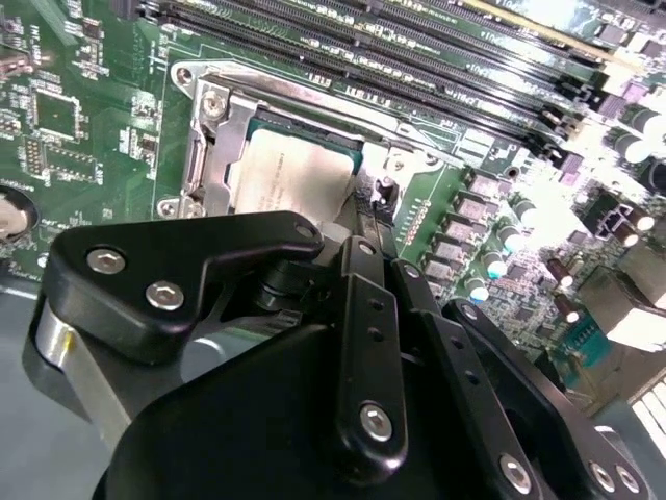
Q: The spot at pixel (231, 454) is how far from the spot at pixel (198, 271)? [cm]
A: 3.6 centimeters
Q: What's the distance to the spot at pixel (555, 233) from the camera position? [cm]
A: 17.2 centimeters
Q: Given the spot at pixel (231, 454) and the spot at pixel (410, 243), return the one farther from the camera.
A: The spot at pixel (410, 243)
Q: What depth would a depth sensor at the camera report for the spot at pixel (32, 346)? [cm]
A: 7.7 centimeters
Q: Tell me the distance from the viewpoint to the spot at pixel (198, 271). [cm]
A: 8.1 centimeters
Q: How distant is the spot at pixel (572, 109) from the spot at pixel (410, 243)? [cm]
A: 7.6 centimeters
